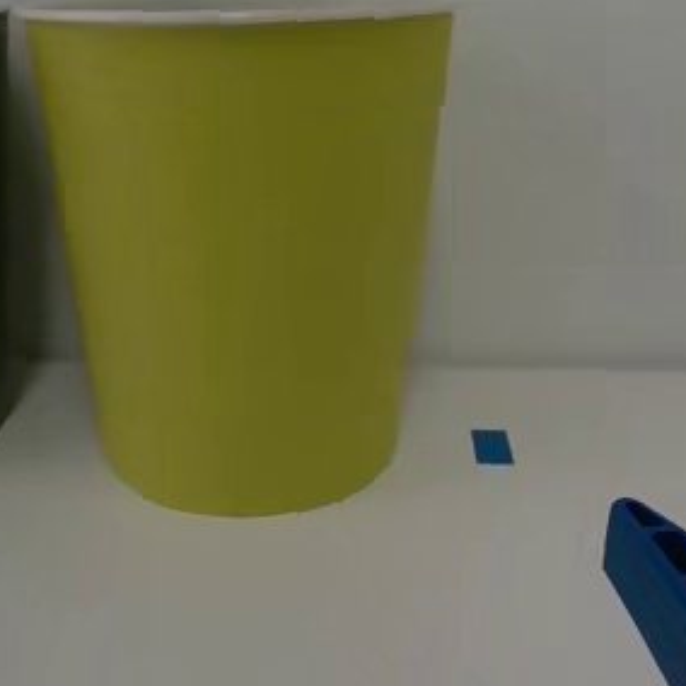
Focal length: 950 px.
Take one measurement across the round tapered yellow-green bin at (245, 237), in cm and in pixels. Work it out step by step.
True size: about 16.3 cm
Opposite edges: (71, 262), (424, 251)
Size in the image = sqrt((424 - 71)^2 + (262 - 251)^2) = 353 px
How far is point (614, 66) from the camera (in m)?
0.542
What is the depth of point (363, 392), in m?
0.442
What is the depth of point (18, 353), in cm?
62.4
